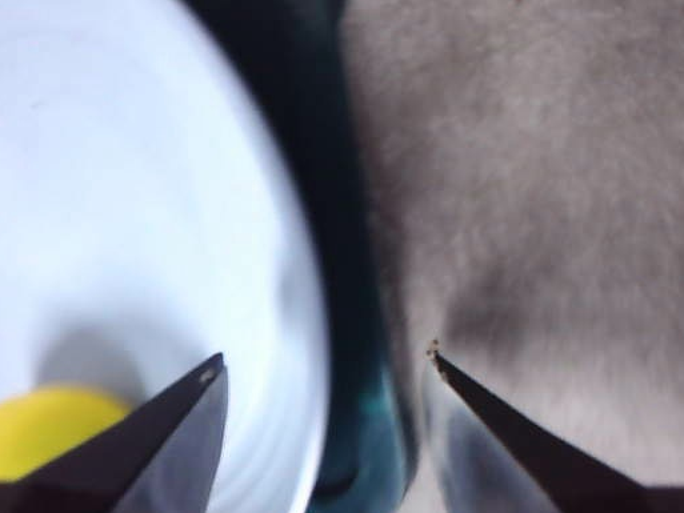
Q: Give me the range from the camera to the plate at [91, 201]. Roughly is fine. Don't use digits.
A: Seventeen centimetres.
Q: Give me the range from the camera to the surface at [35, 184]. Roughly is fine. Don't use digits.
A: Eighteen centimetres.
Q: Give me the range from the camera to the surface at [564, 284]. Roughly is fine. Don't use digits.
A: Thirteen centimetres.
Q: Give me the range from the camera to the surface at [619, 97]. Roughly is fine. Don't use digits.
A: Twelve centimetres.
